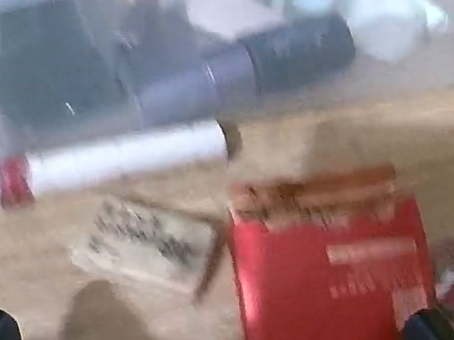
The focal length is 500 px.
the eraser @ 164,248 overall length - 3.7 cm
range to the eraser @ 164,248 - 14.6 cm
